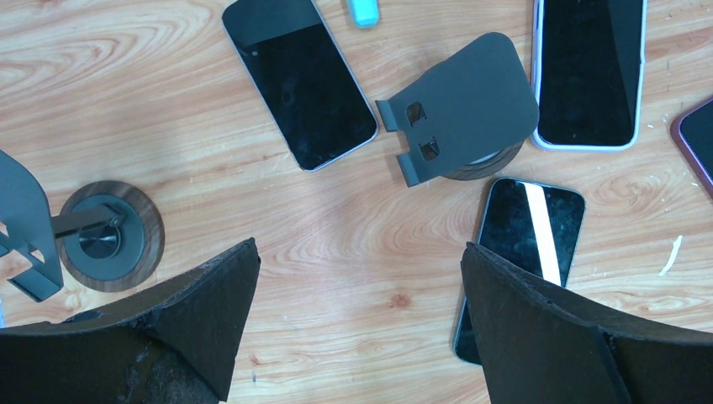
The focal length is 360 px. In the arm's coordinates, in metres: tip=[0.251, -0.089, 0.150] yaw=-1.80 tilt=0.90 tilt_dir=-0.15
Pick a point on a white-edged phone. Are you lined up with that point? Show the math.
White-edged phone: pixel (588, 31)
Where the gripper would land, going straight down: (377, 229)
Offset right in the picture ≈ 0.153 m
Offset up in the picture ≈ 0.147 m
Picture right, in the arm's axes = (cos(yaw), sin(yaw)) = (cos(-1.80), sin(-1.80)) = (-0.227, -0.974)
Picture up, in the arm's axes = (-sin(yaw), cos(yaw)) = (0.974, -0.227)
Move = offset right × picture right + offset up × picture up = 0.153 × (-0.227, -0.974) + 0.147 × (0.974, -0.227) = (0.108, -0.182) m
New position = tip + move = (0.251, -0.089) + (0.108, -0.182) = (0.359, -0.271) m
Distance to move = √(0.108² + (-0.182)²) = 0.212 m
Lined up (within 0.02 m)? 0.212 ≥ 0.02, so no
